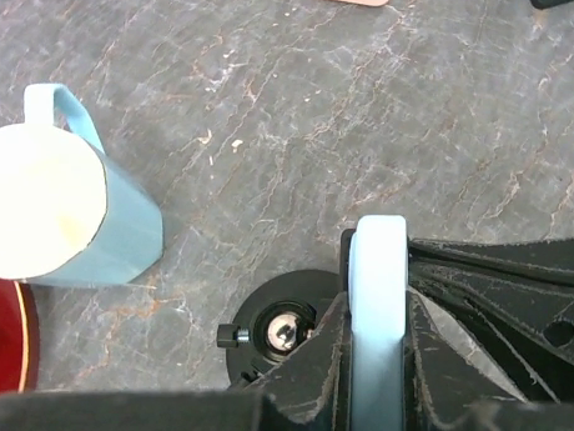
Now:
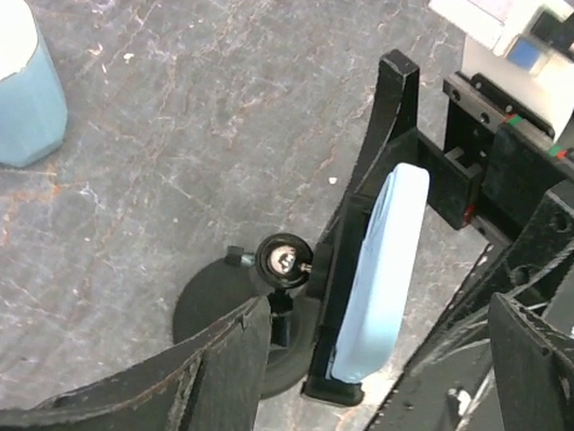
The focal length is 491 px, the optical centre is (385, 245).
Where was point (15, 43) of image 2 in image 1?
[84, 212]
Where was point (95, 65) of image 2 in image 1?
[202, 157]
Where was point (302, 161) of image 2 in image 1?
hidden
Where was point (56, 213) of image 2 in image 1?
[153, 332]
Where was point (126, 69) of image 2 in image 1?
[233, 160]
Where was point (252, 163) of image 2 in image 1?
hidden
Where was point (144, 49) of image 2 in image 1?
[253, 133]
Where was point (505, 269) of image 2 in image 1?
moved
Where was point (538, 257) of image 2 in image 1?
moved
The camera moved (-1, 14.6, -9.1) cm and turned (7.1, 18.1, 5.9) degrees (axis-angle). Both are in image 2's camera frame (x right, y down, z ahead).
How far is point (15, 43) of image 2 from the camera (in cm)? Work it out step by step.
In image 1: (84, 212)
Lens distortion: small
With the camera's turn undone = (84, 212) rotated by (-7.1, -18.1, -5.9) degrees = (-193, 324)
Disparity in y = 324 - 43 = 281 px
Pixels from centre = 324 - 245 = 79 px
Depth = (focal length * move down - pixels from centre * move ahead) / disparity = (491 * 14.6 - 79 * (-9.1)) / 281 = (7168.6 - (-718.9)) / 281 = 7887.5 / 281 = 28.1 cm
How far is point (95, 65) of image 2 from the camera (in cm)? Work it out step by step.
In image 1: (202, 157)
Lens distortion: small
With the camera's turn undone = (202, 157) rotated by (-7.1, -18.1, -5.9) degrees = (-9, 240)
Disparity in y = 240 - 65 = 175 px
Pixels from centre = 240 - 245 = -5 px
Depth = (focal length * move down - pixels from centre * move ahead) / disparity = (491 * 14.6 - (-5) * (-9.1)) / 175 = (7168.6 - 45.5) / 175 = 7123.1 / 175 = 40.7 cm
